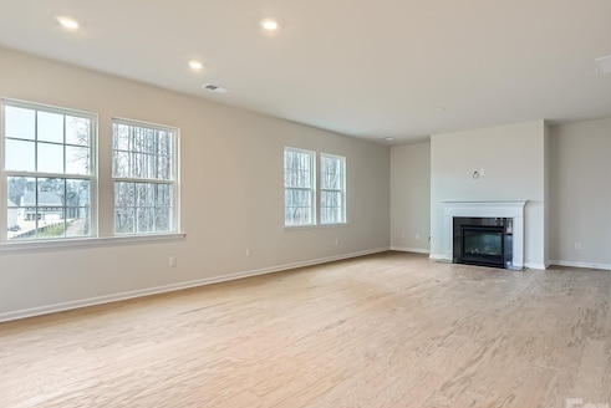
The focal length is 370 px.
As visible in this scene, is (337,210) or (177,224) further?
(337,210)

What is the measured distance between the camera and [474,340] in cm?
308

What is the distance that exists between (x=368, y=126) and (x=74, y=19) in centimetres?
494

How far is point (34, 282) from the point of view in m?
3.66

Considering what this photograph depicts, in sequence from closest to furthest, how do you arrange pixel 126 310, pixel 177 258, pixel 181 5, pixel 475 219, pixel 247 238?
pixel 181 5
pixel 126 310
pixel 177 258
pixel 247 238
pixel 475 219

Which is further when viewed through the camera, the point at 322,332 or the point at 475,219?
the point at 475,219

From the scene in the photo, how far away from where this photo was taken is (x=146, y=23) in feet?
9.97

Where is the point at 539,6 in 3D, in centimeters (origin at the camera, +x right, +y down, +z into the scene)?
(174, -147, 284)

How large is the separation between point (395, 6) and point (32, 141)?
12.0 feet

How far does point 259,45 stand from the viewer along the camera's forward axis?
346 cm

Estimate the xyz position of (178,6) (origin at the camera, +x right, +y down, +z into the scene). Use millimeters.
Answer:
(-961, -1489, 2806)

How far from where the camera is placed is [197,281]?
5049 millimetres

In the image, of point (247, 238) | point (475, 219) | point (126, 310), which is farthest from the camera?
point (475, 219)

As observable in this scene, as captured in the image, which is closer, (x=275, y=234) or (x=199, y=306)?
(x=199, y=306)

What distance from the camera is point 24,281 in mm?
3603

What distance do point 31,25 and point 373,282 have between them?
4697 millimetres

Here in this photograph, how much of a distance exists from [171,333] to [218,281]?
6.81ft

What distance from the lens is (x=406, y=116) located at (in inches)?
242

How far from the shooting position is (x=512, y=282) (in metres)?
5.29

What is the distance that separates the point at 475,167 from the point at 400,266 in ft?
7.96

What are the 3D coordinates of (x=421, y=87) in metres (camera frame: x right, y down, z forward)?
(1.44, -1.45, 4.70)

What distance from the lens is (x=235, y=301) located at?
4.25m

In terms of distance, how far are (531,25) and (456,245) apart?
4.73 metres
